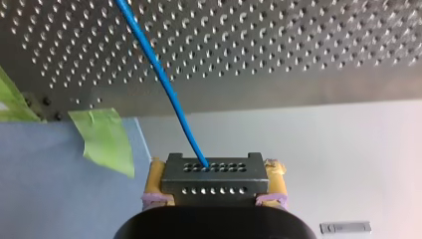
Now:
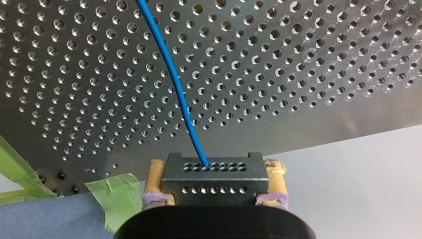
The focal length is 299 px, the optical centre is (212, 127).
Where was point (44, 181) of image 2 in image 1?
[29, 104]
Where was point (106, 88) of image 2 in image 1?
[98, 21]
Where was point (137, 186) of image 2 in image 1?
[118, 122]
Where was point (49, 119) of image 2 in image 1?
[40, 44]
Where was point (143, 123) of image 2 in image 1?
[130, 63]
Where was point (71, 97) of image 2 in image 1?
[63, 26]
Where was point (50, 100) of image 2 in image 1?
[42, 26]
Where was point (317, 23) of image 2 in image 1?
out of view
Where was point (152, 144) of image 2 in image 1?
[136, 85]
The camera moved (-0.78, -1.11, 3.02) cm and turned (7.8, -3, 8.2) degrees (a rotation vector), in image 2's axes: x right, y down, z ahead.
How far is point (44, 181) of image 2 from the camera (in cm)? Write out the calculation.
Match in image 1: (29, 104)
Lens distortion: small
With the camera's turn undone = (29, 104) rotated by (-7.8, 3, -8.2) degrees = (51, 169)
Disparity in y = 169 - 181 = -12 px
Pixels from centre = 169 - 127 = 42 px
Depth = (focal length * move down - pixels from centre * move ahead) / disparity = (299 * (-1.11) - 42 * 3.02) / (-12) = (-331.89 - 126.84) / (-12) = -458.73 / (-12) = 38.2 cm
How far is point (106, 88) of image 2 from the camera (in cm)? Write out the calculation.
Match in image 1: (98, 21)
Lens distortion: small
With the camera's turn undone = (98, 21) rotated by (-7.8, 3, -8.2) degrees = (109, 81)
Disparity in y = 81 - 88 = -7 px, too small to triangulate
Depth by eye: about 30.5 cm
